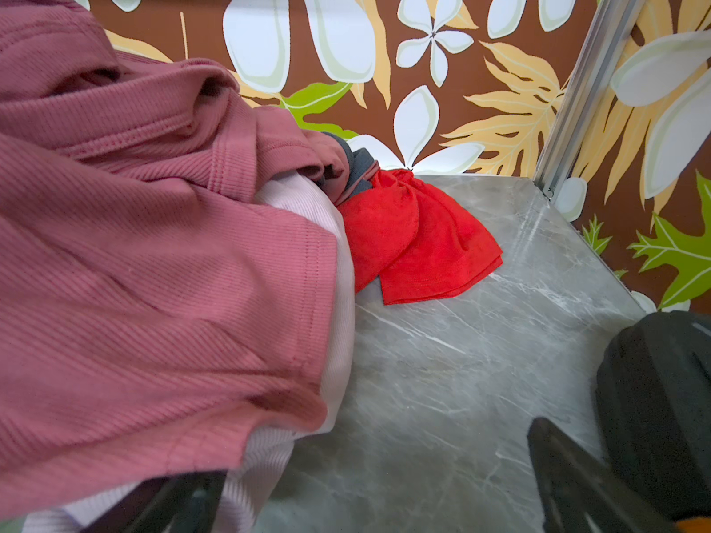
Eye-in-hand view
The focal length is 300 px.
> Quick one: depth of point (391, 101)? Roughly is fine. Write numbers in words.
Forty-two centimetres
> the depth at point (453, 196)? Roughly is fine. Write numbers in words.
Thirty-nine centimetres
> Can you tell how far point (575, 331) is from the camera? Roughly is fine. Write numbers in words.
Twenty-four centimetres
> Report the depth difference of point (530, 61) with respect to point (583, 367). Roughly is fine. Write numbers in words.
Sixteen centimetres
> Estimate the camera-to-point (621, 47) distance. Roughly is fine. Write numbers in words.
Thirty-four centimetres
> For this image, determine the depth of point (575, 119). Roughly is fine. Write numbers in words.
Forty centimetres
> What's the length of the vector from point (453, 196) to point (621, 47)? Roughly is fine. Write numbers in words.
Twenty-six centimetres
